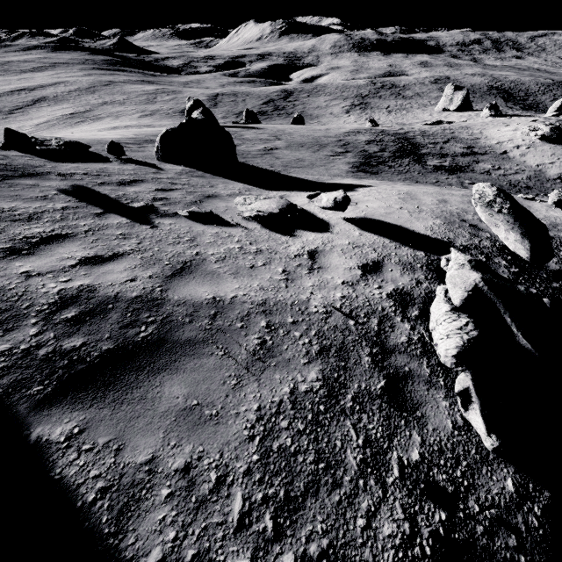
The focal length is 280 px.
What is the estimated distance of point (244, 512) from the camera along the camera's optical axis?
197 centimetres

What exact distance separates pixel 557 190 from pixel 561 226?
158 centimetres

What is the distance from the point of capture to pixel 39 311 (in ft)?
9.82

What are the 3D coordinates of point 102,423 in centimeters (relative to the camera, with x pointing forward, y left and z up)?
(228, 145, -116)

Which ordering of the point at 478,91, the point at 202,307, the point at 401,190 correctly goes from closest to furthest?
the point at 202,307, the point at 401,190, the point at 478,91

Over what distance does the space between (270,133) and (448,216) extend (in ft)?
59.6

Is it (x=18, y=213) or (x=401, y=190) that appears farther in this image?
(x=401, y=190)

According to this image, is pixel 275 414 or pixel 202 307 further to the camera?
pixel 202 307

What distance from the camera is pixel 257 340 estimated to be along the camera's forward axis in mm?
3189

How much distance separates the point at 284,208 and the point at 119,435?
5193 millimetres

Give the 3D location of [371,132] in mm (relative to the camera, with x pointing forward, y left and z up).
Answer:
(25516, -8173, 13515)

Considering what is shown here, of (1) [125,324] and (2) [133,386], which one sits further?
(1) [125,324]

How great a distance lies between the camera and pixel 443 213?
7.56 meters

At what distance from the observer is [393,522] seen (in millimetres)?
2037

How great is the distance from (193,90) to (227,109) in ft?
88.2

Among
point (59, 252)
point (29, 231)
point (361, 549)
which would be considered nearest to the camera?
point (361, 549)

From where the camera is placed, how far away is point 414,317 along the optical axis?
12.2 ft

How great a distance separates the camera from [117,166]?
29.2 ft

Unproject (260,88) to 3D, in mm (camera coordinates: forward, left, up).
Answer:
(79688, 5852, 54661)

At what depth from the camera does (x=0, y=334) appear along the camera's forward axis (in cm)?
272

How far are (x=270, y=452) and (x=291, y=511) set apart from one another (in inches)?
16.1

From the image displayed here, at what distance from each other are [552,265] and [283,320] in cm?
532

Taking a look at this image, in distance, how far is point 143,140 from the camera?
55.0 ft
